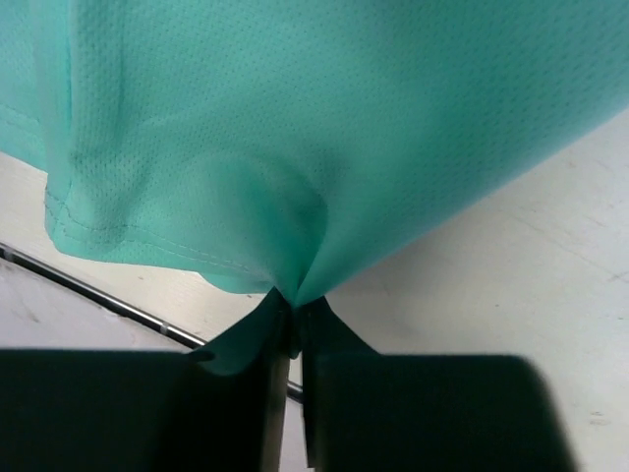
Tell me if the t-shirt at pixel 296,118 is beyond 200 mm from the camera. Answer yes or no. Answer: no
How do the point at 563,365 and the point at 323,71 compare, which is closer to the camera? Answer: the point at 323,71
Find the depth of the point at 114,200. Answer: roughly 127 mm
